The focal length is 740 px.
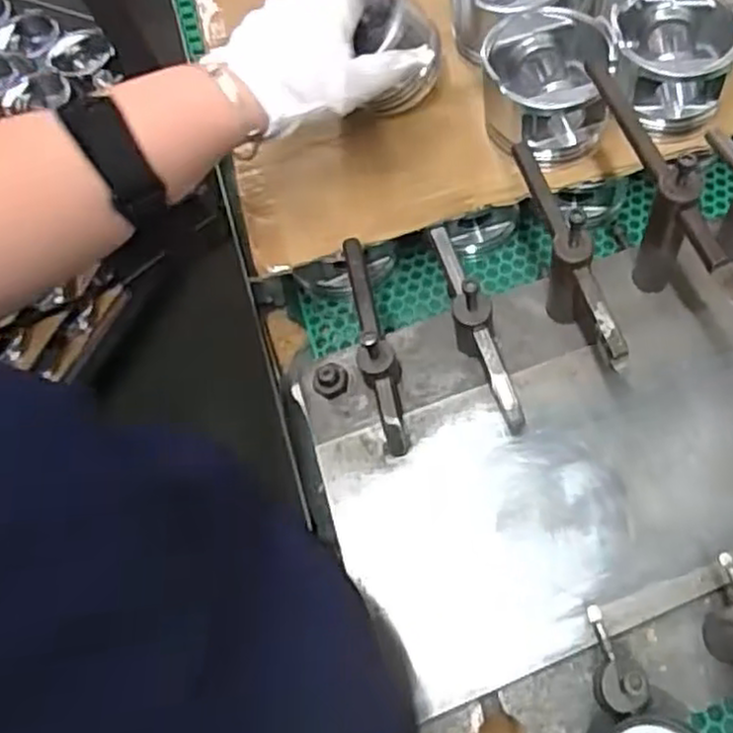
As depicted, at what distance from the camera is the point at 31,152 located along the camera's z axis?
402 mm

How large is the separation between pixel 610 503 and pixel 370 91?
11.32 inches

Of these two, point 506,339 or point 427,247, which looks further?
point 427,247

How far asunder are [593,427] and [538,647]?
0.387 feet

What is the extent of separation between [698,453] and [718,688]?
0.114 meters

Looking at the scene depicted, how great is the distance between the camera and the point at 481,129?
22.17 inches

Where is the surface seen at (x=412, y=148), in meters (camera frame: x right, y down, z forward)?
(0.039, -0.174, 0.567)

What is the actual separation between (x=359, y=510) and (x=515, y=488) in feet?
0.284

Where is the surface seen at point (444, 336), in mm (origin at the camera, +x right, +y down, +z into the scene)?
(53, -21, 468)

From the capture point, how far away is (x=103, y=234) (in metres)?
0.431

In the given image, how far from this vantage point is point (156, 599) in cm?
22.8

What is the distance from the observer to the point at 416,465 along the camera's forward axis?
43.0 centimetres

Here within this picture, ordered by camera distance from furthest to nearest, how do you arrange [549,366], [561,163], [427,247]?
[427,247]
[561,163]
[549,366]

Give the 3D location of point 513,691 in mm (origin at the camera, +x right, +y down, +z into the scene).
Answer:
(77, 158, 386)

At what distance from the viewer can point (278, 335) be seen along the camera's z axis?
0.634 meters

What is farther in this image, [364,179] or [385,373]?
[364,179]

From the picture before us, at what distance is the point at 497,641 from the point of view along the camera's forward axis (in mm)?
390

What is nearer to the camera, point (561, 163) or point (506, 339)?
point (506, 339)

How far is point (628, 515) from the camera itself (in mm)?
395

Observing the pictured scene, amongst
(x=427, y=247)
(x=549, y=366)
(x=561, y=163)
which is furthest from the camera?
(x=427, y=247)

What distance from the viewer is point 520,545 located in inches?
15.90

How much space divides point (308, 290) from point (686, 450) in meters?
0.337

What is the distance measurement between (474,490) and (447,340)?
99mm
